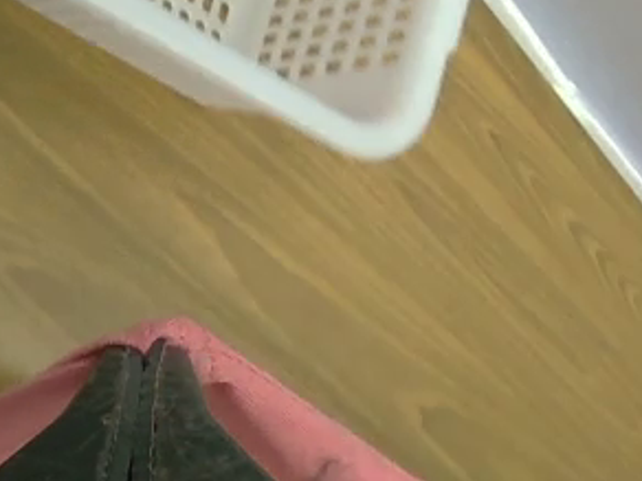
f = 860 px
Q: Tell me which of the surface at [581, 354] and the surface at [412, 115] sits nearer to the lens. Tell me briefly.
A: The nearer one is the surface at [412, 115].
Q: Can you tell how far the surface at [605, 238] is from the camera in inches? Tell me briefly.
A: 24.1 inches or so.
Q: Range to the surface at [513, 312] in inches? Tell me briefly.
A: Looks like 21.3 inches.
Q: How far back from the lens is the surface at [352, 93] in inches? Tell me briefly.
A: Estimated at 14.1 inches.
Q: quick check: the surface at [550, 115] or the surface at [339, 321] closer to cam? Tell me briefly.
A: The surface at [339, 321] sits closer.
